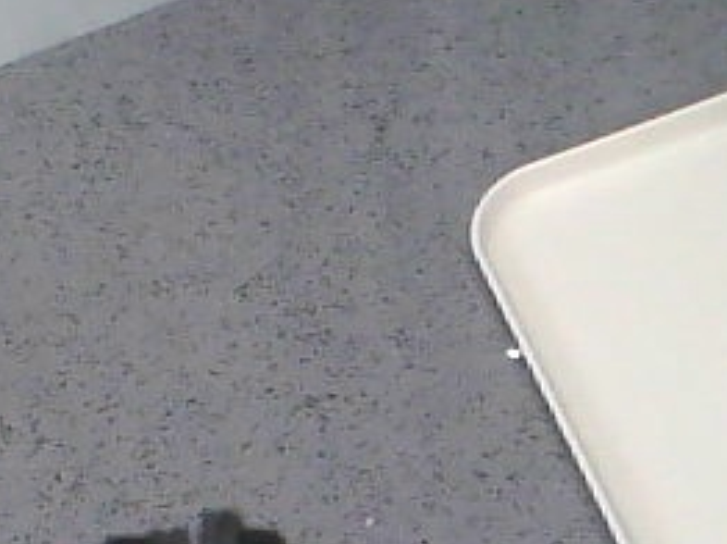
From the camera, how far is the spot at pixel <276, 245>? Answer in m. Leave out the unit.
0.559
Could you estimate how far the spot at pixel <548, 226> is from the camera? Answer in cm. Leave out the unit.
53.8
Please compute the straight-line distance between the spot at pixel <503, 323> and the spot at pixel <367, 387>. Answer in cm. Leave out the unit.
5.6
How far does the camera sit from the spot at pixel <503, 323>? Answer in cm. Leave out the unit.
51.8
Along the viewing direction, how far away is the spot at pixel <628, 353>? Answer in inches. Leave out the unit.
19.7
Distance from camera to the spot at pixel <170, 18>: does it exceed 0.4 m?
Yes.
